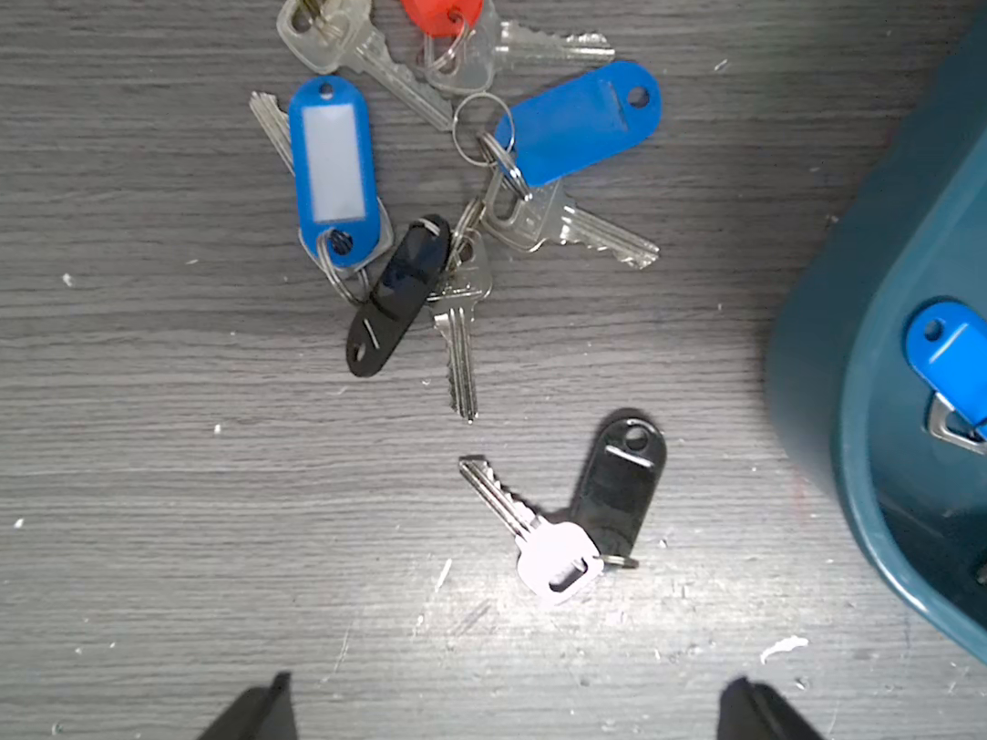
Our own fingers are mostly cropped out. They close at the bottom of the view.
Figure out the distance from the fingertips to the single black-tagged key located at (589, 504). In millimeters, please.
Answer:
around 99 millimeters
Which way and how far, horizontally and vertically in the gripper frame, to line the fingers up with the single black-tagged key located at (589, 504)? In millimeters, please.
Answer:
right by 30 millimeters, down by 29 millimeters
